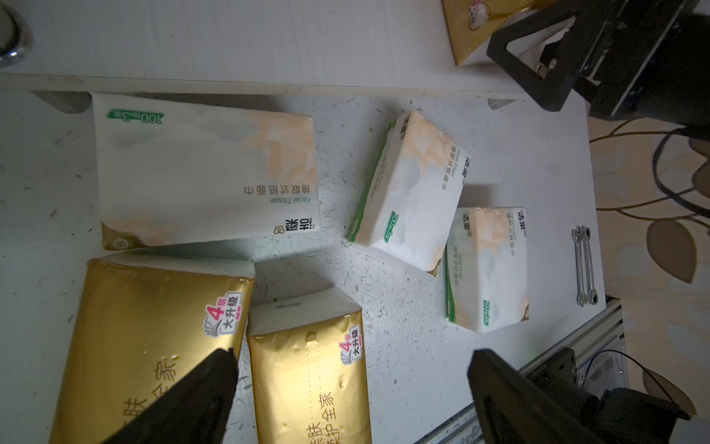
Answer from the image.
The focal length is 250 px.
Suppose the white pack located at (412,193) leans over sideways onto the gold tissue pack located at (304,333). Which side of the white pack located at (412,193) should be propped, right or left, camera's view?
left
Reading the photo as a north-up map, which of the white pack located at (412,193) or the gold tissue pack located at (304,333) would you reach first when walking in from its southern edge?
the gold tissue pack
If this shot were displayed unmirrored, unlike a selfie preview, is the gold tissue pack located at (304,333) on the left or right of the white pack located at (412,193)?
left
